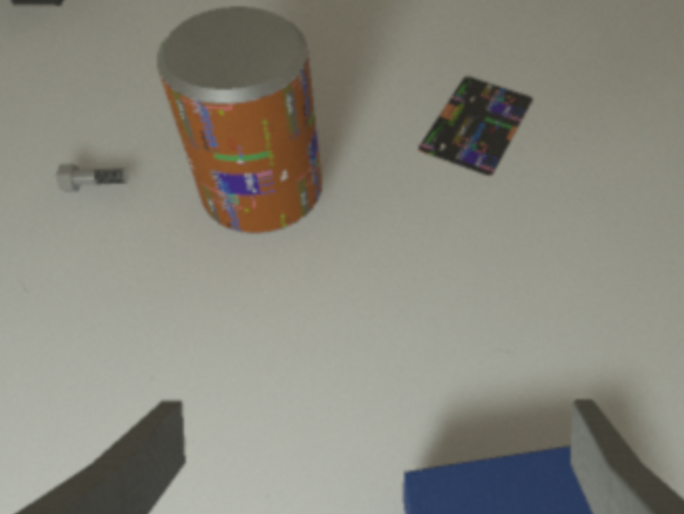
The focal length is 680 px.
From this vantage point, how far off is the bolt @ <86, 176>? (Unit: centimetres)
43.3
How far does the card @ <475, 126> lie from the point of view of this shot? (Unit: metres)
0.459
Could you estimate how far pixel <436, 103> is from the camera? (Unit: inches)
18.7
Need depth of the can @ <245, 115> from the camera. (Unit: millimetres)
335
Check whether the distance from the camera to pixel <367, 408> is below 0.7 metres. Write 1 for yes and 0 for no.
1
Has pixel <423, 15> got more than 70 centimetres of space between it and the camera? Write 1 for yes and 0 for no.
0
